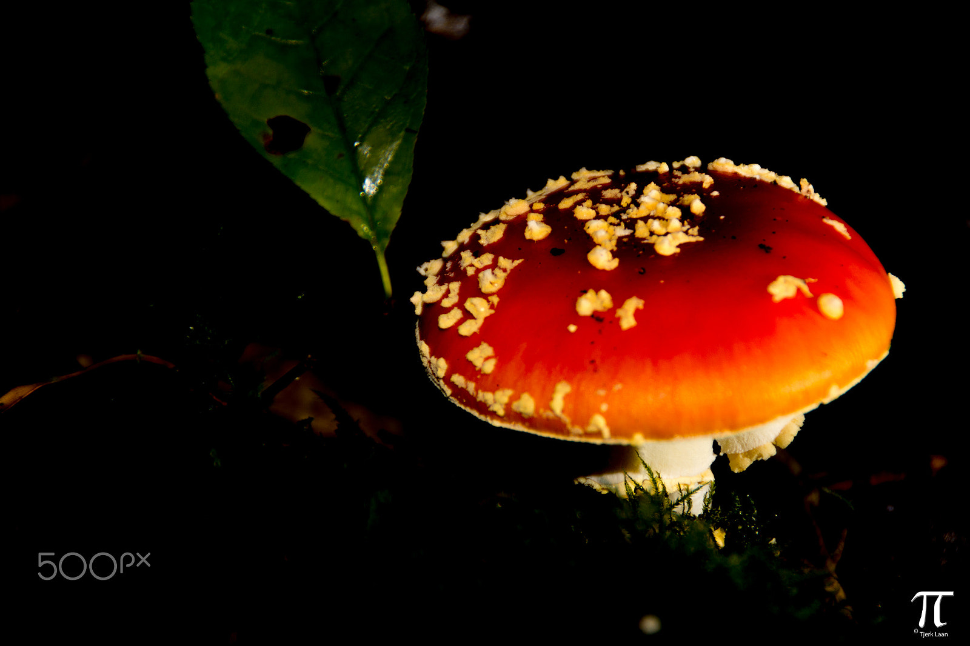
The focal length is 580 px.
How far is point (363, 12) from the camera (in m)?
0.138
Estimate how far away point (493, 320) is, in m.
0.128
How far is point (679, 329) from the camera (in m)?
0.114
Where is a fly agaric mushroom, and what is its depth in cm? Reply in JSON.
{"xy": [656, 316], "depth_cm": 11.6}
